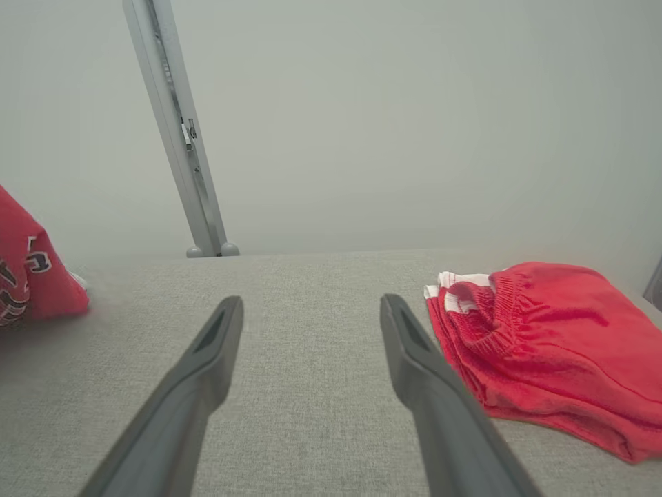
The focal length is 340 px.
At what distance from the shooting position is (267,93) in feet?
1.959

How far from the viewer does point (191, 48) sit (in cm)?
56.3

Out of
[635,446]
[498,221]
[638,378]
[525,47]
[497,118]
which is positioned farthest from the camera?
[498,221]

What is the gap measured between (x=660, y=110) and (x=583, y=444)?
25.81 inches

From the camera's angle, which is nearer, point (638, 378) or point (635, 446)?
point (635, 446)

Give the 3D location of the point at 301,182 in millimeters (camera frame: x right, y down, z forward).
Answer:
(-61, -130, 680)

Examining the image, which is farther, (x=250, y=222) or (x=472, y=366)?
(x=250, y=222)

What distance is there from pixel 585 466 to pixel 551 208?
0.597 m

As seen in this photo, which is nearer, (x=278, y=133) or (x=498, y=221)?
(x=278, y=133)

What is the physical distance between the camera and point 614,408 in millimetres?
209

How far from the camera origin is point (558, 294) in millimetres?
299

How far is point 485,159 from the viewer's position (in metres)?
0.646

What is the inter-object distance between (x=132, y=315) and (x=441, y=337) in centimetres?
29.5

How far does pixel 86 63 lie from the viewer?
1.832ft

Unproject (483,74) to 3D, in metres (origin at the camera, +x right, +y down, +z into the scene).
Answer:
(0.250, -0.285, 0.576)

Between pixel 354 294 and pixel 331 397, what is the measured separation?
0.130m

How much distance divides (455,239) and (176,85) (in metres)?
0.615

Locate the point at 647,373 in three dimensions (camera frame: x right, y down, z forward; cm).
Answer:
(20.4, 8.1, 22.7)

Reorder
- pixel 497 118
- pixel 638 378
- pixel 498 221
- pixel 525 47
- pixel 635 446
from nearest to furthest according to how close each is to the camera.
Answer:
1. pixel 635 446
2. pixel 638 378
3. pixel 525 47
4. pixel 497 118
5. pixel 498 221

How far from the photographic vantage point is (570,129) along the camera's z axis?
0.614 metres

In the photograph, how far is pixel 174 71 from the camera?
1.901ft

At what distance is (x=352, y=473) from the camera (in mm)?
198

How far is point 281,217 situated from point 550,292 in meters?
0.520
